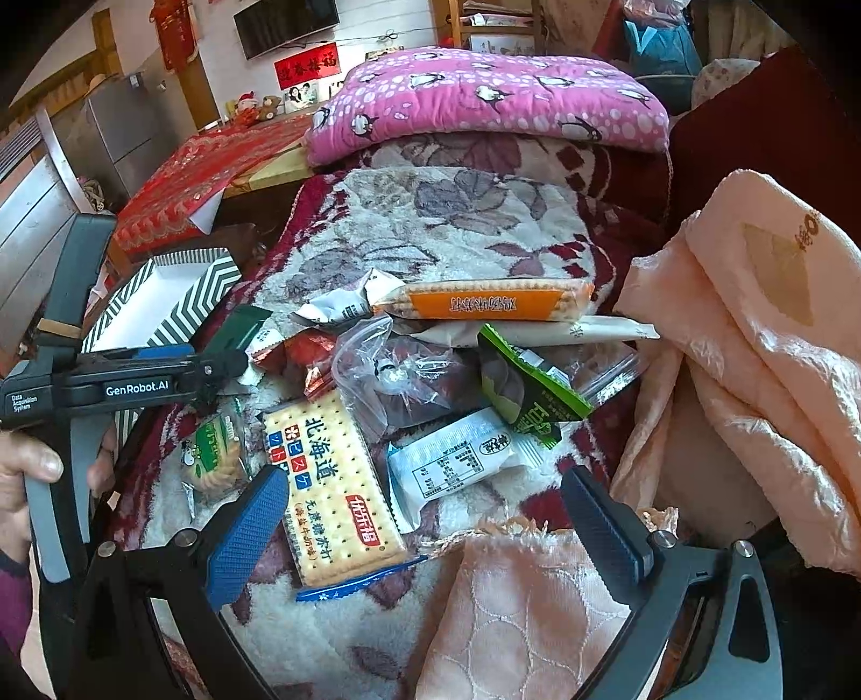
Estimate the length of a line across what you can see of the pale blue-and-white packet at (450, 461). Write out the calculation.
True size ≈ 7.1 cm
Edge pixels: (390, 493), (514, 429)
Size in the image = sqrt((514 - 390)^2 + (493 - 429)^2) = 140 px
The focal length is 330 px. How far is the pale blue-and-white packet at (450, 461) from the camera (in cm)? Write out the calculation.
Depth = focal length * true size / size in the image = 330 * 7.1 / 140 = 16.7 cm
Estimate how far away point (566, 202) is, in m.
0.333
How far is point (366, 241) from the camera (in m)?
0.320
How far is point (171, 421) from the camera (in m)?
0.226
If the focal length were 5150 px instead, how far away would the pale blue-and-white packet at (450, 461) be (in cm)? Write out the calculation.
Depth = focal length * true size / size in the image = 5150 * 7.1 / 140 = 261.2 cm
